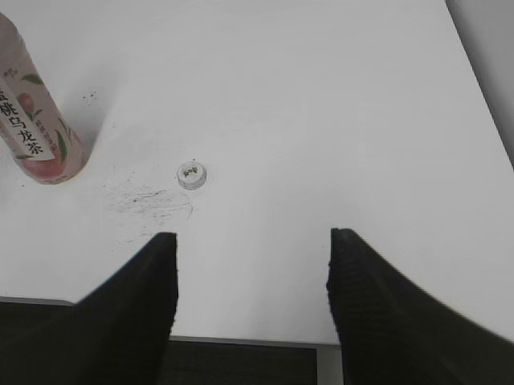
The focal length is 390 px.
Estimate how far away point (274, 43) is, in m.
0.564
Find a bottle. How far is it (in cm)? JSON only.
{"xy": [46, 148], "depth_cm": 38.9}
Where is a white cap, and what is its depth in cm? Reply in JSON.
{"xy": [191, 174], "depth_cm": 42.1}
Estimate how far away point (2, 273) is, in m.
0.370
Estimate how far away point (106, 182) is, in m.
0.430
